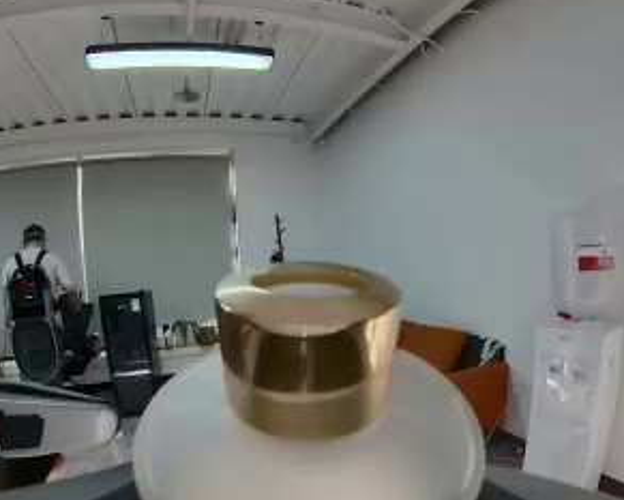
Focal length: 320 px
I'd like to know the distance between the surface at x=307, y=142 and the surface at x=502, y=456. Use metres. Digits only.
3.803
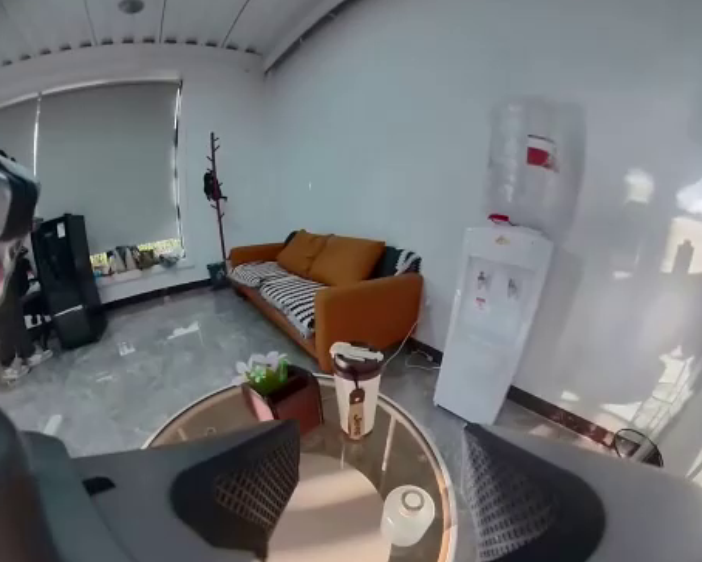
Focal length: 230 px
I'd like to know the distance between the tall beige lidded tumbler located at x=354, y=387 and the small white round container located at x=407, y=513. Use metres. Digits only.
0.194
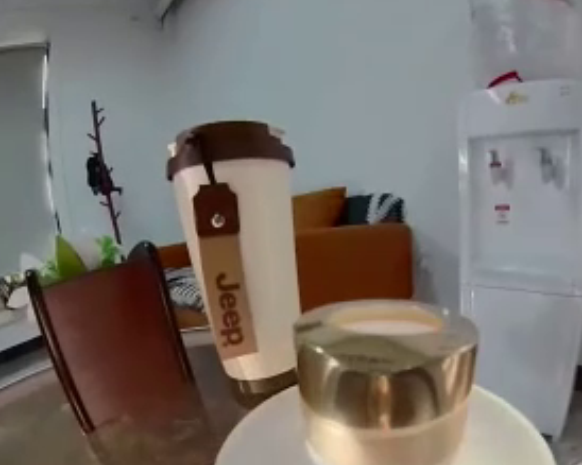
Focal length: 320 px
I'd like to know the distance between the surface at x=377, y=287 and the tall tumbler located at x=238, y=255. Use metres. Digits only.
0.933
